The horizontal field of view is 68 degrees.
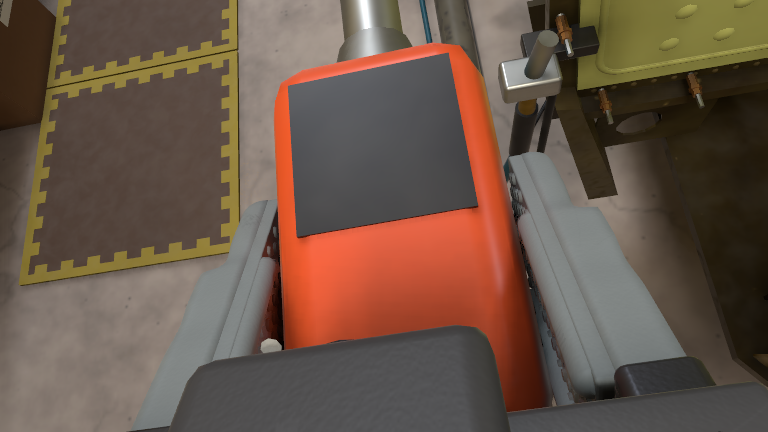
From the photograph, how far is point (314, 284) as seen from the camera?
12.0 cm

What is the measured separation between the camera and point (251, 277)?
12.5 cm

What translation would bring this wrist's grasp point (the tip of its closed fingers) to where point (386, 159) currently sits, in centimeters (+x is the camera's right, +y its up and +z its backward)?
(-0.4, 1.4, 3.1)

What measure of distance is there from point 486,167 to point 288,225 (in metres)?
0.047

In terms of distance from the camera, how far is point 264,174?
146.7cm

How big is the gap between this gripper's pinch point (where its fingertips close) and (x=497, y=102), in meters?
1.326

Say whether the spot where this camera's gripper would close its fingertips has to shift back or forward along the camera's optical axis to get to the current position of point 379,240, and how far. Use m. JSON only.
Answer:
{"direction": "back", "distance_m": 0.037}

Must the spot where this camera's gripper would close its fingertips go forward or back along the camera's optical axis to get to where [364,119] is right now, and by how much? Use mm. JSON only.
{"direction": "back", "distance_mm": 26}

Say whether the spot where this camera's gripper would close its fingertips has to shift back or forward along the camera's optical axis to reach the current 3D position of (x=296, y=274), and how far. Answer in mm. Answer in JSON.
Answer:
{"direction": "back", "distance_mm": 35}

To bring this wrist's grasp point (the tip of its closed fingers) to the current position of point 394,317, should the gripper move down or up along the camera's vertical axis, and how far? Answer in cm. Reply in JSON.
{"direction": "down", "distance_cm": 2.0}

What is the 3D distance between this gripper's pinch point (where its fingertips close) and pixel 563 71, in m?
0.532

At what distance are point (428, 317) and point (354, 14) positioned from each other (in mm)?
97

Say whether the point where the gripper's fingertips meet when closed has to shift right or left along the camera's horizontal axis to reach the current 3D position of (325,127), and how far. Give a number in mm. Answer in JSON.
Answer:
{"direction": "left", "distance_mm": 19}

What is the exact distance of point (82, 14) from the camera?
177.5 centimetres

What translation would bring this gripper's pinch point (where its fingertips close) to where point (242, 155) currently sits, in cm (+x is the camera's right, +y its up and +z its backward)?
(-38.0, 16.1, -134.1)

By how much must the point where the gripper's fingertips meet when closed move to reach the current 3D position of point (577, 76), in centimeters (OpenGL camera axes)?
(21.0, 15.6, -47.0)

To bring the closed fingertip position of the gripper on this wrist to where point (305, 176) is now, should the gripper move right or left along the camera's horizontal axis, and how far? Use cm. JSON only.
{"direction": "left", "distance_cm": 2.3}

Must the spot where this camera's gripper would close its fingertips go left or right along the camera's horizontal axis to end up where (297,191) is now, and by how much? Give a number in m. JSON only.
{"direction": "left", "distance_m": 0.024}

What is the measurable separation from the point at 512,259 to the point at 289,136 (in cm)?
6.0

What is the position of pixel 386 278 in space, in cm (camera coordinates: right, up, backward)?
(0.1, -1.3, -11.8)
